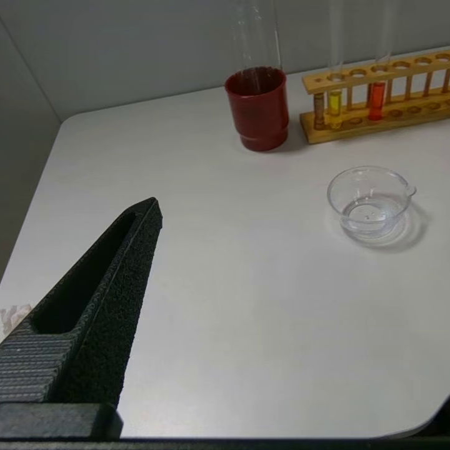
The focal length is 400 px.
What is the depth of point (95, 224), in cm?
49.2
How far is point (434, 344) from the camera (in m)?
0.341
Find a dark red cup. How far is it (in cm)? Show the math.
Position in the image: (254, 85)
Edges: (252, 68), (272, 149)
Span in the image = sqrt((272 - 252)^2 + (149 - 68)^2) = 83 px
True span ≈ 11.2 cm
Distance from the camera = focal length * true span / span in the image = 400 * 11.2 / 83 = 54.0 cm
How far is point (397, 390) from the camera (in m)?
0.318
